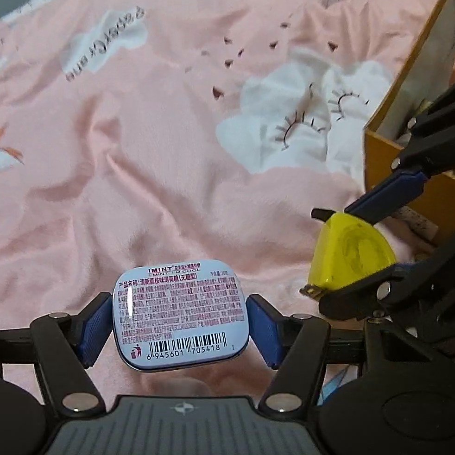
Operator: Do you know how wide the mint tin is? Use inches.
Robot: 2.3
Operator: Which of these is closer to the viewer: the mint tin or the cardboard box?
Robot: mint tin
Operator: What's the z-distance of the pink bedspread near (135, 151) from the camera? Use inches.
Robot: 12.7
